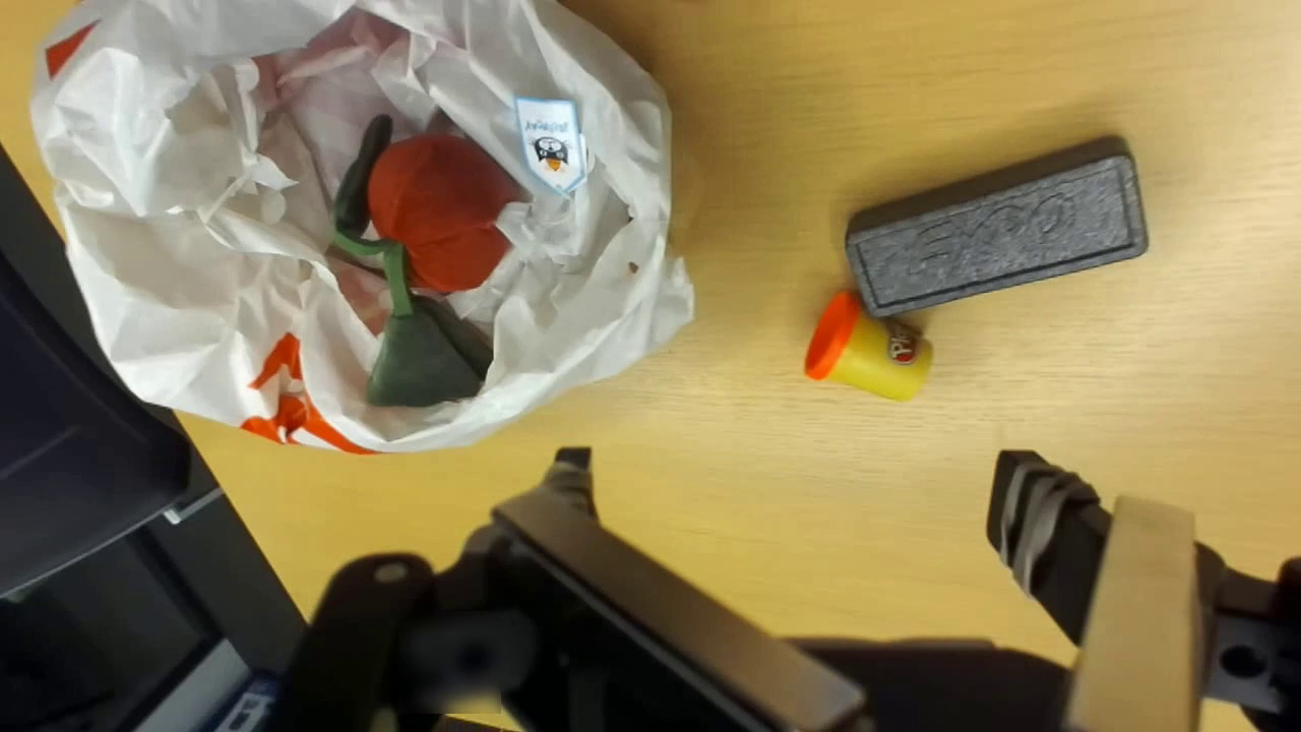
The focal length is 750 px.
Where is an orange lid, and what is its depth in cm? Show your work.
Pixel: (832, 337)
Edge pixels: (812, 379), (852, 292)
Span in the image = sqrt((852 - 812)^2 + (379 - 292)^2) = 96 px
Real span ≈ 5.1 cm
Distance = focal length * real span / span in the image = 750 * 5.1 / 96 = 39.8 cm
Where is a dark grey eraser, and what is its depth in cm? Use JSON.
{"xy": [1001, 234], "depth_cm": 34.9}
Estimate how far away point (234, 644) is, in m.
3.293
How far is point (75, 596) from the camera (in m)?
3.320
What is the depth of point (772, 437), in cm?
50.6
